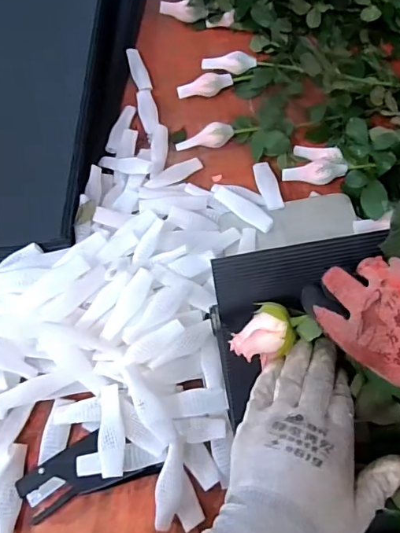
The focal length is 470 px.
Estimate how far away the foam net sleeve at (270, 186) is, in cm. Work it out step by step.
Edge pixels: (259, 162), (276, 209)
Physical size ≈ 6.8 cm
Apparent size = √((276 − 259)² + (209 − 162)²) = 50 px
Depth = focal length × physical size ÷ apparent size = 470 × 6.8 ÷ 50 = 63.9 cm
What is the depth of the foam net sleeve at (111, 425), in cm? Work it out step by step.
Edge pixels: (111, 384), (111, 478)
Physical size ≈ 9.6 cm
Apparent size = 478 − 384 = 94 px
Depth = focal length × physical size ÷ apparent size = 470 × 9.6 ÷ 94 = 48.0 cm
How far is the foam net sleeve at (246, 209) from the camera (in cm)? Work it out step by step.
Edge pixels: (212, 188), (271, 227)
Physical size ≈ 9.2 cm
Apparent size = √((271 − 212)² + (227 − 188)²) = 71 px
Depth = focal length × physical size ÷ apparent size = 470 × 9.2 ÷ 71 = 60.9 cm
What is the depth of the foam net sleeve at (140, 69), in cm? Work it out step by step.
Edge pixels: (132, 48), (144, 90)
Physical size ≈ 7.0 cm
Apparent size = √((144 − 132)² + (90 − 48)²) = 44 px
Depth = focal length × physical size ÷ apparent size = 470 × 7.0 ÷ 44 = 74.8 cm
